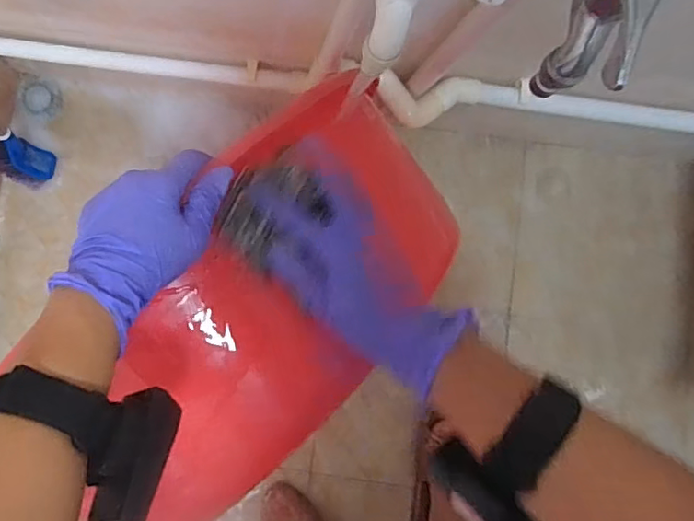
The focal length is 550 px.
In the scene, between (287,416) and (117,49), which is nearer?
(287,416)

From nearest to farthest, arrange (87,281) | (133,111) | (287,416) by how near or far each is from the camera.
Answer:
(87,281), (287,416), (133,111)

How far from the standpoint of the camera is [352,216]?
40.8 centimetres

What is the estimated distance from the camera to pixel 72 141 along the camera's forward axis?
853 millimetres

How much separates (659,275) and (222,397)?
34.35 inches

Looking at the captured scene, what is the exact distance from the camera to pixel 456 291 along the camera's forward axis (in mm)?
965

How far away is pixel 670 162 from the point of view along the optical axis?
3.307ft

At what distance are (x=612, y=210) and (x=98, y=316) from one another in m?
0.932

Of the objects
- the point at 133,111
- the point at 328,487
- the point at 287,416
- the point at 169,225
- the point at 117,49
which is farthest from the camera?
the point at 328,487

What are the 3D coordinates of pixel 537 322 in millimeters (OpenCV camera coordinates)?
(296, 92, 995)

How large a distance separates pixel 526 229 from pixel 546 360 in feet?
0.689

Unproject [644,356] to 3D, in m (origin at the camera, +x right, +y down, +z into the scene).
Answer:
(0.463, 0.143, 1.028)

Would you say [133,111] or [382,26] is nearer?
[382,26]

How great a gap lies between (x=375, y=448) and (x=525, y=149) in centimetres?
54.9

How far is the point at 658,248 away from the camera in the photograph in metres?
1.033

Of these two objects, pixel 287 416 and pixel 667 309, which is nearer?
pixel 287 416

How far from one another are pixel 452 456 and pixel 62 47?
0.670 m

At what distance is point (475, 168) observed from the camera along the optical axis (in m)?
0.973

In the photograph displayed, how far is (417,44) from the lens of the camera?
0.651 metres

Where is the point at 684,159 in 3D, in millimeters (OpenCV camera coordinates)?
(531, -173, 1003)

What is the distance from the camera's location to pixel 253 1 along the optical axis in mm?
539

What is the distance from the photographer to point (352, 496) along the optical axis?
97.6cm

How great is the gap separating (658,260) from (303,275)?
841 millimetres
